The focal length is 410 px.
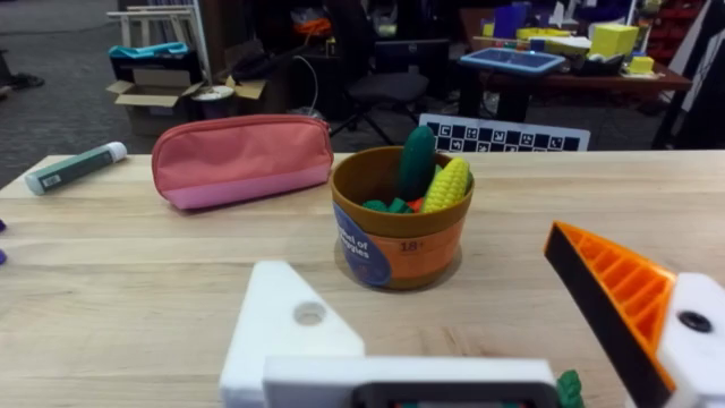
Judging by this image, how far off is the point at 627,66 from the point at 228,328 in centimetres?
165.7

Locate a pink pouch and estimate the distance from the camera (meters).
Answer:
[240, 159], 0.543 meters

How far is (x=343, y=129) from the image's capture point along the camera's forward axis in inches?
116.85

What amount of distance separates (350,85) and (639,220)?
7.025 ft

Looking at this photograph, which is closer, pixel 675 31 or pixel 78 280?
pixel 78 280

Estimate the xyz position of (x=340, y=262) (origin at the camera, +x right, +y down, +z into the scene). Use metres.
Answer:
(-0.020, 0.058, 0.445)

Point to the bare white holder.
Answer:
(289, 323)

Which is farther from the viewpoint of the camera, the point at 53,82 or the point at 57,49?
the point at 57,49

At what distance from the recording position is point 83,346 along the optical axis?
353mm

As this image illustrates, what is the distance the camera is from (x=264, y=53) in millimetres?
3386

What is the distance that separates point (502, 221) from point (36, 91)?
4.517m

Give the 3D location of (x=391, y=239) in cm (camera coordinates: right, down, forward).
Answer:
(2.9, 2.8, 36.5)

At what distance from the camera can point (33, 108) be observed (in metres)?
3.328

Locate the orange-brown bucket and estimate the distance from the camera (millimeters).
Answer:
(397, 227), 356 millimeters

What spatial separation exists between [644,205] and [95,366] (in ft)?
2.081

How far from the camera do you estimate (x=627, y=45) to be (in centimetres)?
147.9

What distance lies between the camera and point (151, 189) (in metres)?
0.571

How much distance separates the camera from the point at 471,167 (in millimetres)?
628

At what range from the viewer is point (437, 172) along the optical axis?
419 millimetres

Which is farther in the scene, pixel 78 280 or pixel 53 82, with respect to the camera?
pixel 53 82
